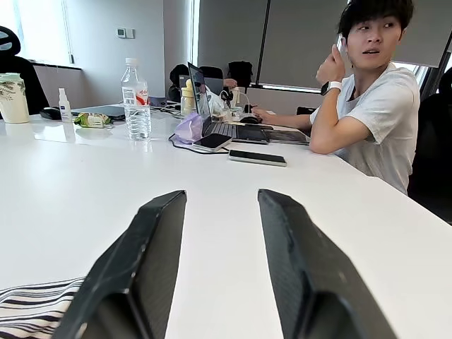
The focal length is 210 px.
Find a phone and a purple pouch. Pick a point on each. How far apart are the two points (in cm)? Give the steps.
Phone: pixel (237, 155), depth ≈ 58.5 cm
Purple pouch: pixel (187, 132), depth ≈ 67.1 cm
Offset across the image ≈ 17.4 cm
Depth offset = 67.1 - 58.5 = 8.6 cm
Distance = √(offset across the image² + depth offset²) = √(17.4² + 8.6²) = 19.4 cm
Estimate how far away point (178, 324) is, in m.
0.17
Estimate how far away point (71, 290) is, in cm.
18.9
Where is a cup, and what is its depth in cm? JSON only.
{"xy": [13, 100], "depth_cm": 69.8}
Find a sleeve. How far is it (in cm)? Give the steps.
Location: (383, 109)
Edge pixels: (366, 126), (405, 84)
Span in the image = √((405 - 366)² + (126 - 84)²) = 57 px
Physical span ≈ 17.5 cm
Distance from the camera = focal length × physical span / span in the image = 210 × 17.5 / 57 = 64.5 cm
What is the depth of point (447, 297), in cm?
21.9
